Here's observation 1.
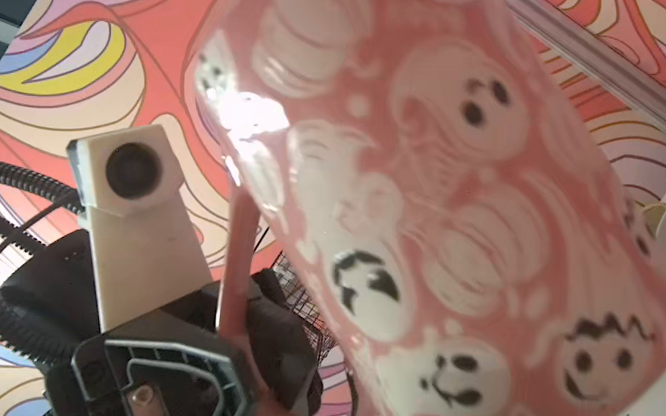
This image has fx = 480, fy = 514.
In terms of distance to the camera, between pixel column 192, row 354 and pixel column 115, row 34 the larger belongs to pixel column 115, row 34.
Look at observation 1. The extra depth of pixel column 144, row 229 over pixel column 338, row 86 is 13.0cm.
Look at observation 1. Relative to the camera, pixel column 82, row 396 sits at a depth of 19.2cm.
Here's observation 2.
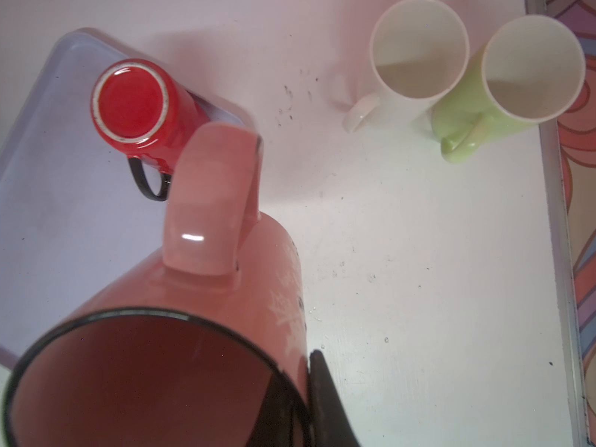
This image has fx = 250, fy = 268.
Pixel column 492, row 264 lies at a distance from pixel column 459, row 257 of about 4.1cm.
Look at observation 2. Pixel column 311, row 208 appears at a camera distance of 30.8cm.
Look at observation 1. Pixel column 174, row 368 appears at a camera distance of 17.7cm.
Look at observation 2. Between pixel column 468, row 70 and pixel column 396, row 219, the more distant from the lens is pixel column 396, row 219.
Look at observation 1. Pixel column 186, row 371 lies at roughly 18.0cm from the camera.
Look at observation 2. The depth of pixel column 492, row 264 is 30.3cm.
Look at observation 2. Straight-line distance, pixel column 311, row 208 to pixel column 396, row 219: 10.5cm.
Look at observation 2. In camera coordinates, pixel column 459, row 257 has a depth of 30.4cm.
